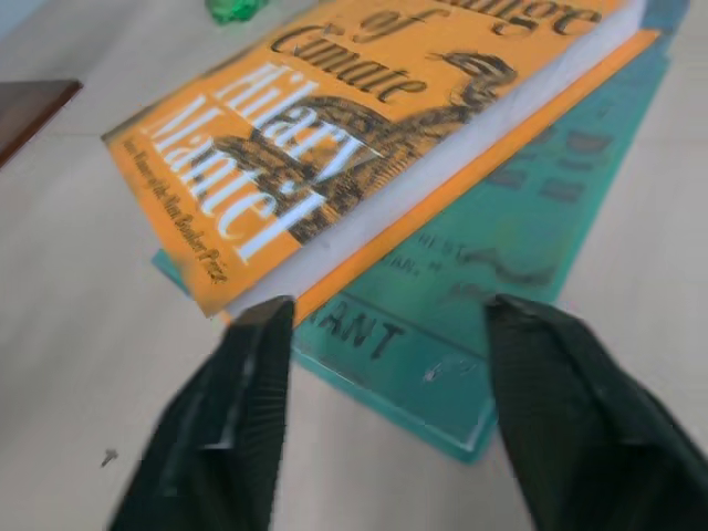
Operator: Would the spot at pixel (22,495) be farther from the viewpoint than the teal book seen at (520,278)? True or false?
Robot: True
Operator: whether the spot at pixel (308,303) is farther from the viewer than the spot at pixel (124,156)
True or false?
Robot: False
Operator: Tell me which of the spot at pixel (266,96) and the spot at pixel (342,146) sits nearer to the lens.
Robot: The spot at pixel (342,146)
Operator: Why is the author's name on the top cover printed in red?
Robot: It's printed in white, not red.
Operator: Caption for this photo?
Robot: Gripper above two stacked books
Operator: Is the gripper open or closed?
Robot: Open
